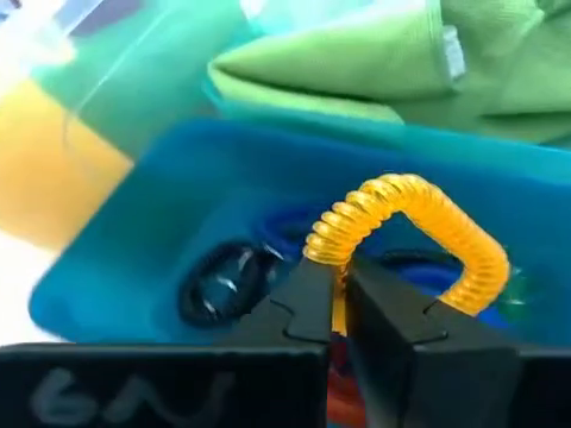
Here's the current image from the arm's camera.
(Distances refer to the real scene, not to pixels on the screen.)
Pixel (503,375) lies at a distance from pixel (284,327) of about 3.7cm.
Out of pixel (19,238) and pixel (503,375), the one further from the camera is pixel (19,238).
Between pixel (431,227) and pixel (284,327), the more distant from the lens is pixel (431,227).
The distance from the camera to pixel (422,244) is 18.1cm.
Of pixel (196,338) and pixel (374,326), the camera is closer to pixel (374,326).
